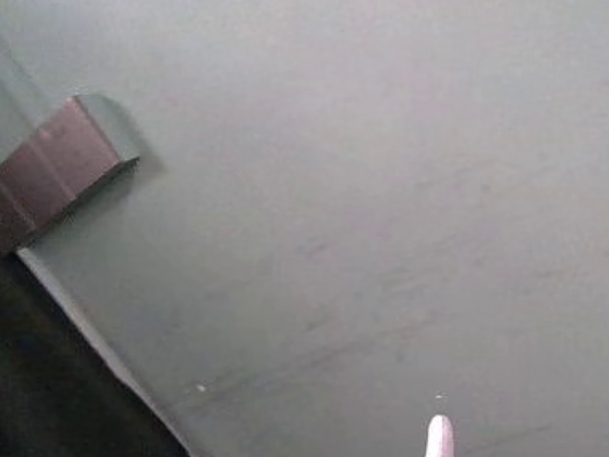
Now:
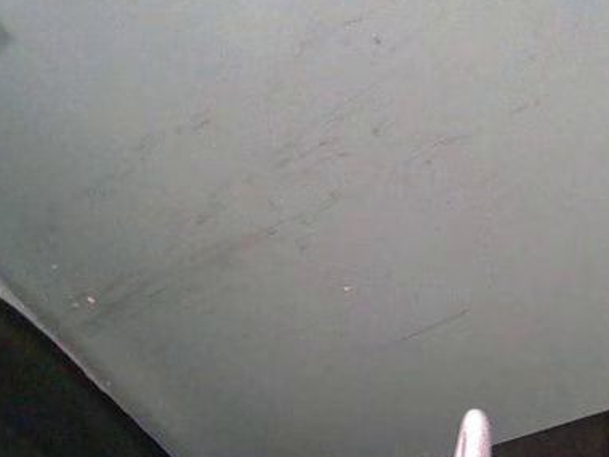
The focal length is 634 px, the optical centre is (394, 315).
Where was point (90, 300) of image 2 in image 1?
[201, 388]
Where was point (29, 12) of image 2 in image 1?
[183, 148]
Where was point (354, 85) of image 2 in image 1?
[461, 223]
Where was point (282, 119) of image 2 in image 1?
[393, 247]
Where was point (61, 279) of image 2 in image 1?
[178, 369]
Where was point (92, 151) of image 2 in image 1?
[220, 263]
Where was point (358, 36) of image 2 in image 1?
[468, 182]
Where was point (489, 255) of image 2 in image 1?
[577, 377]
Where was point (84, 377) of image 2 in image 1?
out of view
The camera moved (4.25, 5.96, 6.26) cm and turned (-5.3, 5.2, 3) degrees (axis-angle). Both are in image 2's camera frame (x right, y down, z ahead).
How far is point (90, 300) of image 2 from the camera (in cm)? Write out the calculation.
Match in image 1: (201, 388)
Lens distortion: small
Corrected for the turn = (201, 388) rotated by (5.3, -5.2, -3) degrees = (141, 342)
Parallax in x = 141 − 90 = 51 px
Pixels from centre = 141 − 394 = -253 px
Depth = (focal length × move right − pixels from centre × move ahead) / parallax = (634 × 4.25 − (-253) × 6.26) / 51 = (2694.5 − (-1583.78)) / 51 = 4278.28 / 51 = 83.9 cm
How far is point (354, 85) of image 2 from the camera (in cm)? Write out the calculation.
Match in image 1: (461, 223)
Lens distortion: small
Corrected for the turn = (461, 223) rotated by (5.3, -5.2, -3) degrees = (397, 161)
Parallax in y = 161 − 85 = 76 px
Pixels from centre = 161 − 315 = -154 px
Depth = (focal length × move down − pixels from centre × move ahead) / parallax = (634 × 5.96 − (-154) × 6.26) / 76 = (3778.64 − (-964.04)) / 76 = 4742.68 / 76 = 62.4 cm
